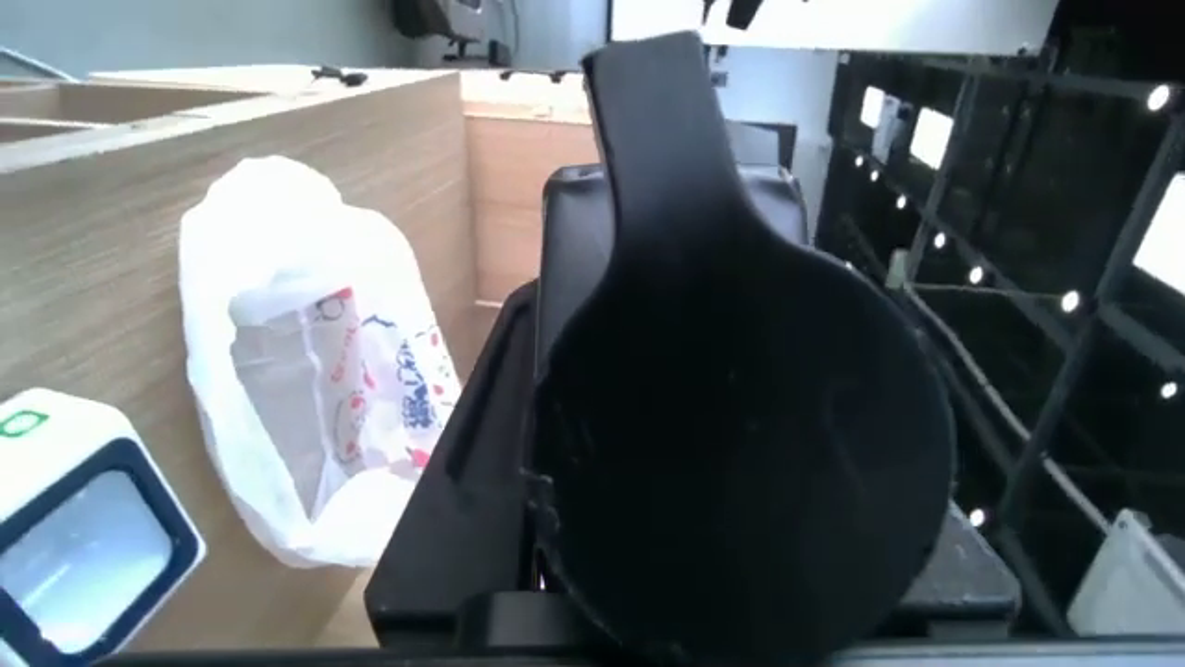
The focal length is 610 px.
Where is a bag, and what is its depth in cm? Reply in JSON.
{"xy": [319, 364], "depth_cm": 53.5}
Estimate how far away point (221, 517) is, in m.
0.449
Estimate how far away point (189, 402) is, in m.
0.404
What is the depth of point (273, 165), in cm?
40.3
